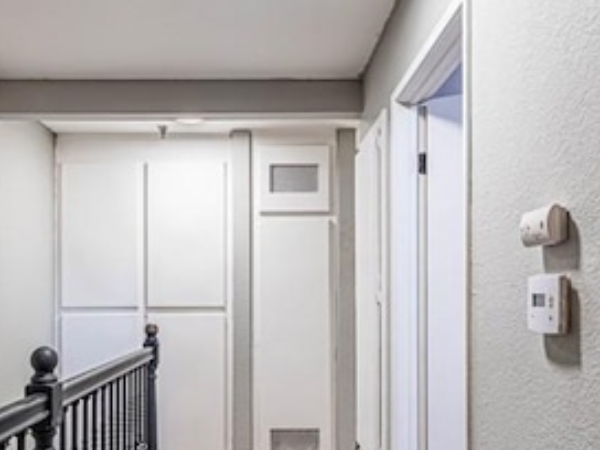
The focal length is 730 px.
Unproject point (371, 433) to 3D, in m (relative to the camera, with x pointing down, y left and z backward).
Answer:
(0.95, -0.32, -3.30)

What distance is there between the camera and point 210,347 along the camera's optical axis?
499cm

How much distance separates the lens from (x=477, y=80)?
6.08ft

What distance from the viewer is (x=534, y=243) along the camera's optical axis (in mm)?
1401

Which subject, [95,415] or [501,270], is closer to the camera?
[501,270]

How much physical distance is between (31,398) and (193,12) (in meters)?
1.75

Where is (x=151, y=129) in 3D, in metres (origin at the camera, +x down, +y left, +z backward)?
(-0.65, 1.02, -4.96)

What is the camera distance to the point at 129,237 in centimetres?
502

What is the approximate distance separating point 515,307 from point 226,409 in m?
3.65

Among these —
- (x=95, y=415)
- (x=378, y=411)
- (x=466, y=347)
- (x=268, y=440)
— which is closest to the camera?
(x=466, y=347)

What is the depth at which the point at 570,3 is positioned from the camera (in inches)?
52.0

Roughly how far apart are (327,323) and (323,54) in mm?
2143

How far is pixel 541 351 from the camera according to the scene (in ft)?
4.69

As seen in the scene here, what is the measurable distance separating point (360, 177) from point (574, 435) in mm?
2617

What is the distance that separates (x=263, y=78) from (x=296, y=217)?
4.83 ft

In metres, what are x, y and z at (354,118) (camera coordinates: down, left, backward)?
(-0.55, -0.27, -3.93)

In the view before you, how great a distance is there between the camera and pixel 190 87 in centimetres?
373

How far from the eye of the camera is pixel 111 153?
503 centimetres

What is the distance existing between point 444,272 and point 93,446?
1441 millimetres

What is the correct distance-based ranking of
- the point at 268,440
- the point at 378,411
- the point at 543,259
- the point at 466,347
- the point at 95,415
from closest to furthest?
1. the point at 543,259
2. the point at 466,347
3. the point at 95,415
4. the point at 378,411
5. the point at 268,440

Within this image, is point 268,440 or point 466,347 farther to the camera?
point 268,440

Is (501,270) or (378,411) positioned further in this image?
(378,411)

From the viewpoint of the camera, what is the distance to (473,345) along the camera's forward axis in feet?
6.10
